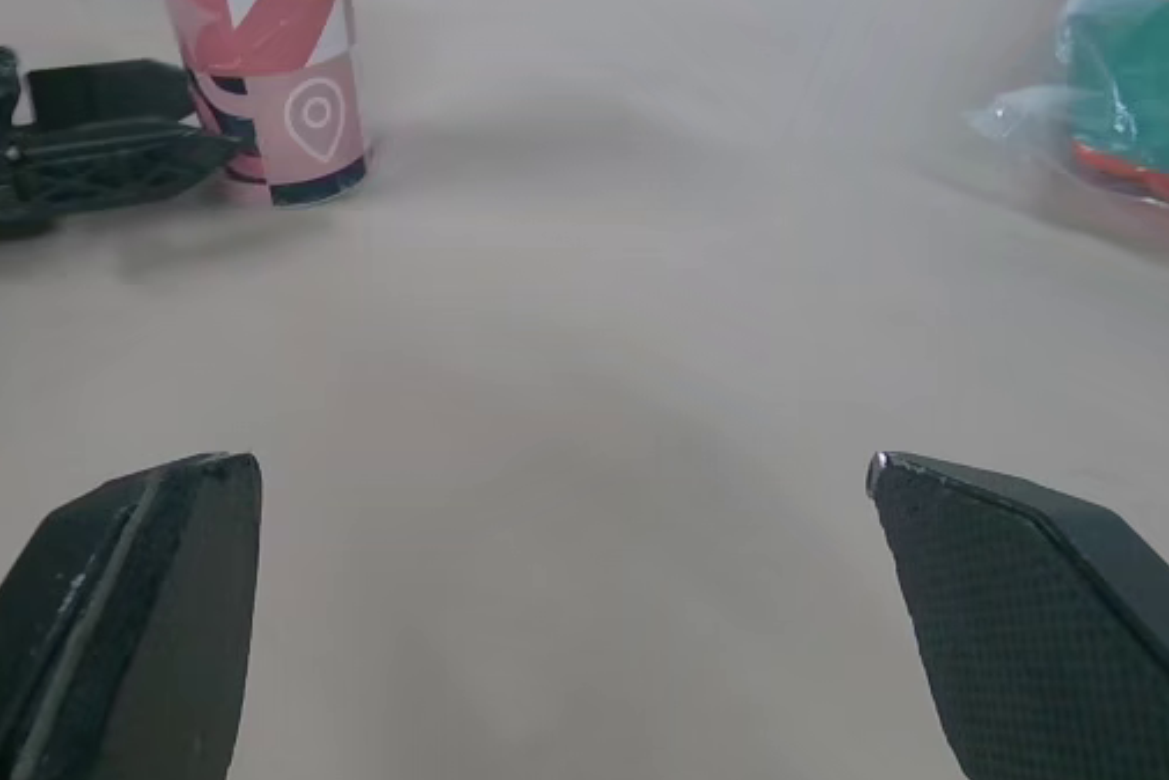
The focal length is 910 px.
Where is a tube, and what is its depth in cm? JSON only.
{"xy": [260, 12], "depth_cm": 30.4}
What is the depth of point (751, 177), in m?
0.341
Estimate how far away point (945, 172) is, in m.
0.340
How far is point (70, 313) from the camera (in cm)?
29.0
